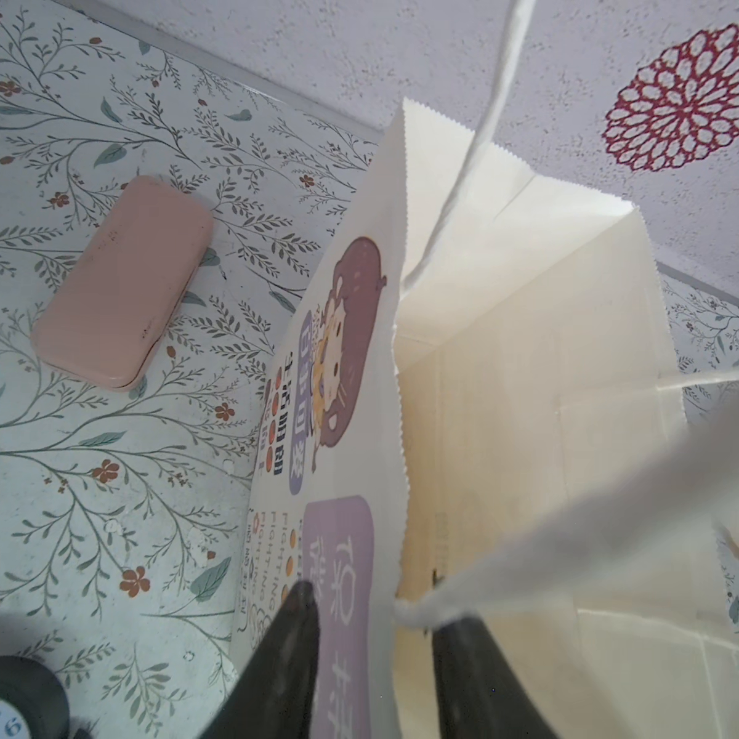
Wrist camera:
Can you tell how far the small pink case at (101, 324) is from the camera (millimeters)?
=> Approximately 303 millimeters.
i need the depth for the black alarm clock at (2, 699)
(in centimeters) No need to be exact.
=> It's about 22 centimeters away.
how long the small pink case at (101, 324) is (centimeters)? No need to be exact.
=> Looks like 16 centimeters.
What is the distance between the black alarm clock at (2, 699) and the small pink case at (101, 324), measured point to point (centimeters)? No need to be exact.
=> Around 21 centimeters, point to point.
